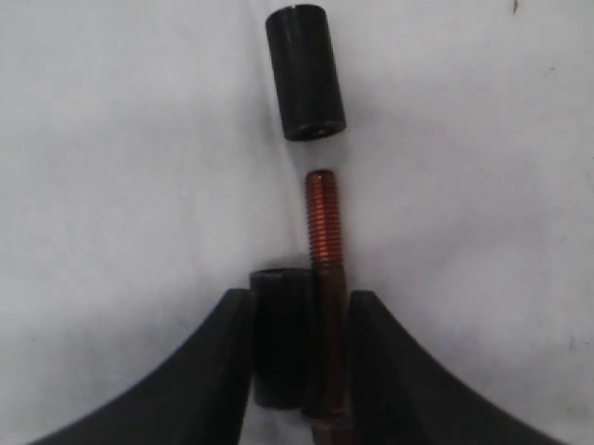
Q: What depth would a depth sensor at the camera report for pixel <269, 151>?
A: 12.6 cm
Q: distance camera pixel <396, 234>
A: 13.1 cm
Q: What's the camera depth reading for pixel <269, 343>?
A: 11.2 cm
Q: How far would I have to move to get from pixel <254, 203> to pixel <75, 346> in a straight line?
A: 5.8 cm
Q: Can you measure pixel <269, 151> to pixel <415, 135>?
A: 4.1 cm
